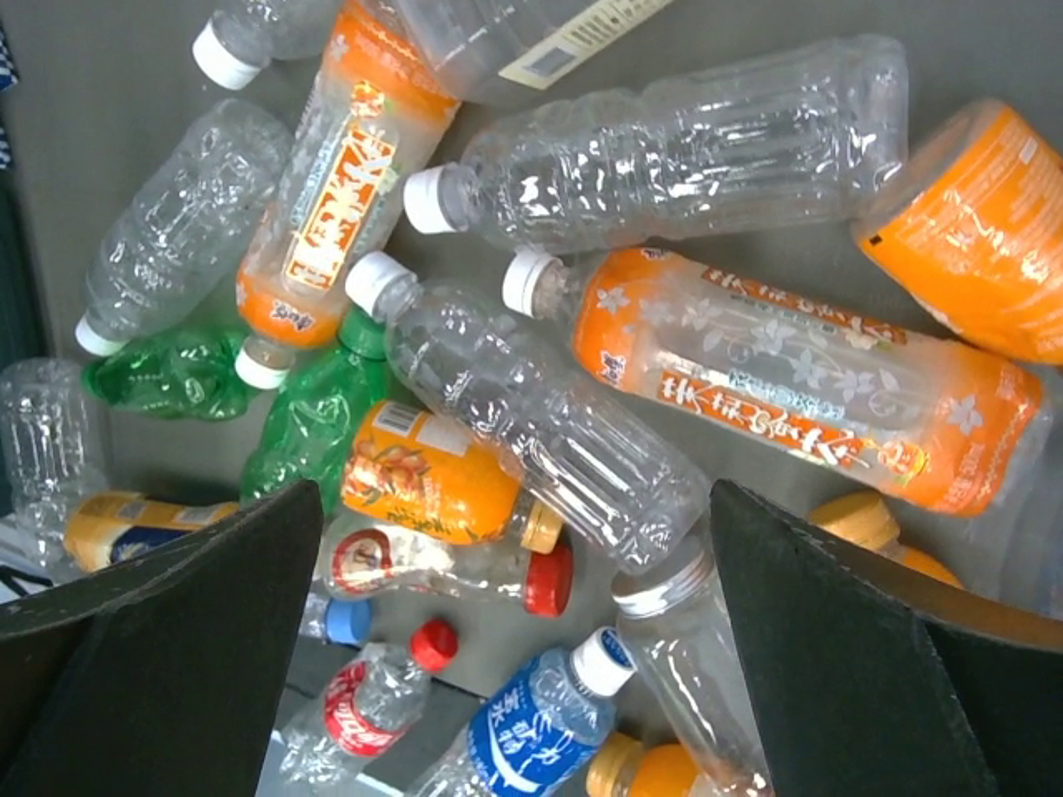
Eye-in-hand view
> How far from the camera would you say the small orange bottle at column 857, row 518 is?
around 281 mm
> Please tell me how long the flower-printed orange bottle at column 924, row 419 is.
around 223 mm
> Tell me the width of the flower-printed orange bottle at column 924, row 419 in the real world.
around 60 mm
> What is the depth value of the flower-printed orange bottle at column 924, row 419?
around 237 mm
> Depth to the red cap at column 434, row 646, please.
around 419 mm
